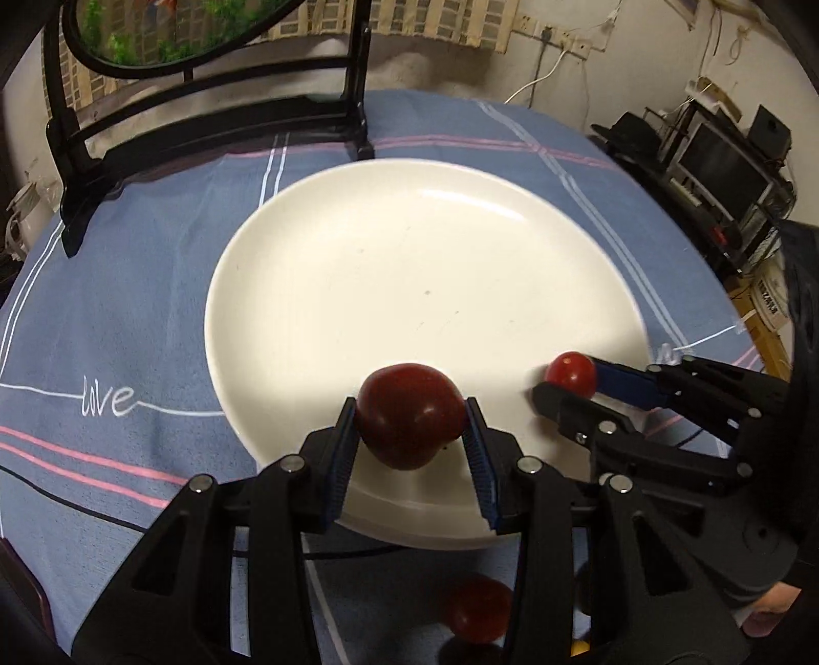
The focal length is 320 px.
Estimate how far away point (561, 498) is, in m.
0.061
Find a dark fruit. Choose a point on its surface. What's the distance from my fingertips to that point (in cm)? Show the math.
Where the fingertips would meet: pixel (408, 406), depth ~ 13.1 cm
Dark fruit: pixel (410, 409), depth ~ 9.7 cm
Forward = object depth - fingertip depth = 9.7 - 13.1 = -3.4 cm
Right of the fingertips ~ 0.1 cm
Down from the fingertips ~ -0.8 cm
Straight-line distance = sqrt(forward**2 + right**2 + down**2) = sqrt((-3.4)**2 + 0.1**2 + (-0.8)**2) = 3.5 cm
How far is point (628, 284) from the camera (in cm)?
22.3
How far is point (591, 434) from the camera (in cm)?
9.5
